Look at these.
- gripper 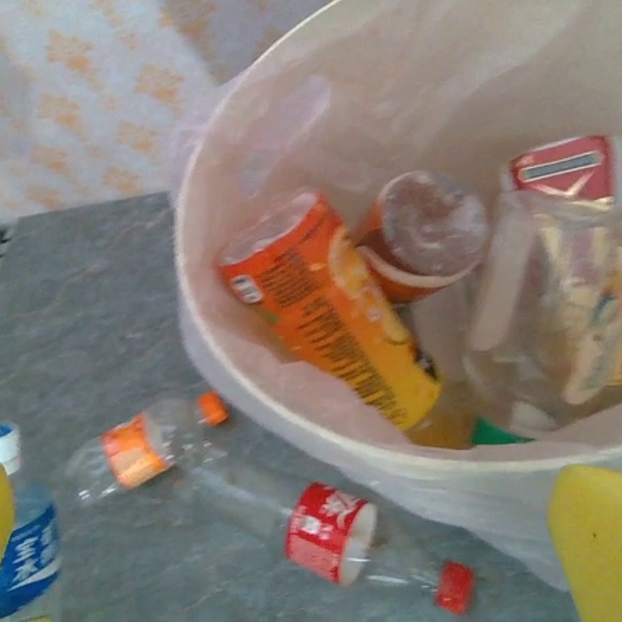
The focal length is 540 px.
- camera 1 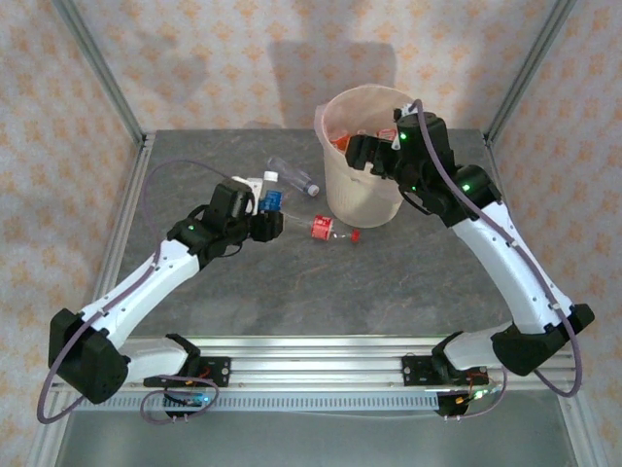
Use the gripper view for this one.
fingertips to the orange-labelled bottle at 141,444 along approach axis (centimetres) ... 31.0
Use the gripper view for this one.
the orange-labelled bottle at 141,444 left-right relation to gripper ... left
